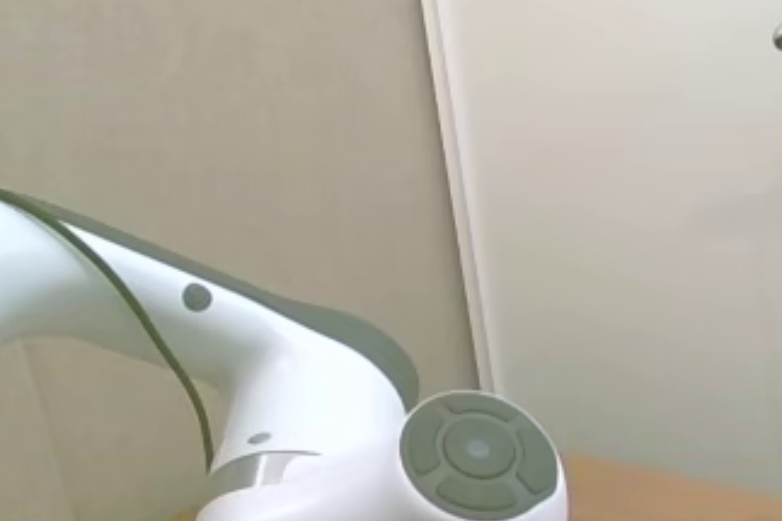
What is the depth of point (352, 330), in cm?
50.1
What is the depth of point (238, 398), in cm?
48.7
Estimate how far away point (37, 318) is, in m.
0.42
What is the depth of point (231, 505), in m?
0.43
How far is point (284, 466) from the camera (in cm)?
43.4
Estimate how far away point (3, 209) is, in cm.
40.4
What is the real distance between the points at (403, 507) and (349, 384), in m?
0.10
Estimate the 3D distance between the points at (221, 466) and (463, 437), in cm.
12.8
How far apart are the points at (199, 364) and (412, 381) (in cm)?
11.1
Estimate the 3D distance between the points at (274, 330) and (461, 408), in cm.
12.0
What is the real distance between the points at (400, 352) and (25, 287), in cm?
18.7
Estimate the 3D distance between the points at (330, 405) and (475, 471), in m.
0.10
